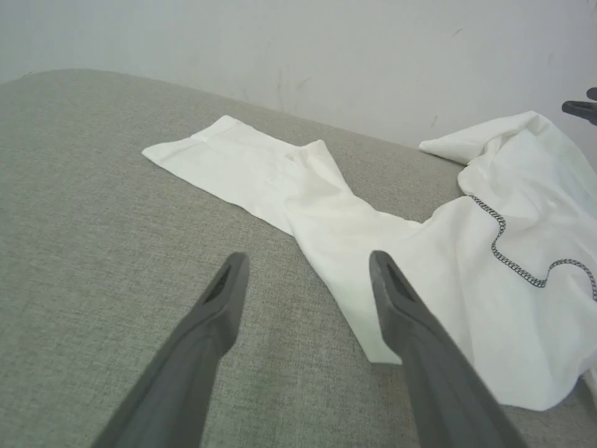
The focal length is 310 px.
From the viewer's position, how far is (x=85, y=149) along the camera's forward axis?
24.2 centimetres

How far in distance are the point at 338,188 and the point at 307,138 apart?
0.112 meters

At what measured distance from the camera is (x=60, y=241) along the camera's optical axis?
179mm

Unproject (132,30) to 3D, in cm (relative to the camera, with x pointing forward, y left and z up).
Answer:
(49.4, 26.6, 31.1)

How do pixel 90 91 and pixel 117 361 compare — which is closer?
pixel 117 361

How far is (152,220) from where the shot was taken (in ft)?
0.650

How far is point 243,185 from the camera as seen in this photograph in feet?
0.772

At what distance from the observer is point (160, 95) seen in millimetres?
338

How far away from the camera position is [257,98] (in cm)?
53.7

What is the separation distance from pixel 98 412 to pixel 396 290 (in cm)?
13.0

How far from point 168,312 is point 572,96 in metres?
0.624

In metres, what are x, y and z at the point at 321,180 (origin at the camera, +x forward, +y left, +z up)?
(0.237, -0.018, 0.034)

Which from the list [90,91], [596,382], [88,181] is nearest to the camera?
[596,382]

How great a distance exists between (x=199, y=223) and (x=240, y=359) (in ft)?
0.299

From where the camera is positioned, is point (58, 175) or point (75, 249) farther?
point (58, 175)

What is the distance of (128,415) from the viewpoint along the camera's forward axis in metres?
0.056

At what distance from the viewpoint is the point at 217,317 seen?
78 millimetres

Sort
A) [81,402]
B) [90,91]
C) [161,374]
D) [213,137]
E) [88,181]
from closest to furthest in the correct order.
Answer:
[161,374] < [81,402] < [88,181] < [213,137] < [90,91]

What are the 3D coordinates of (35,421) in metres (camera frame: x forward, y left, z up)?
(0.124, 0.103, -0.078)

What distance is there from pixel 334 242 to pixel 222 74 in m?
0.446

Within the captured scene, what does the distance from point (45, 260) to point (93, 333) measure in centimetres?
5.5

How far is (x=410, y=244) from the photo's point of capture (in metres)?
0.187
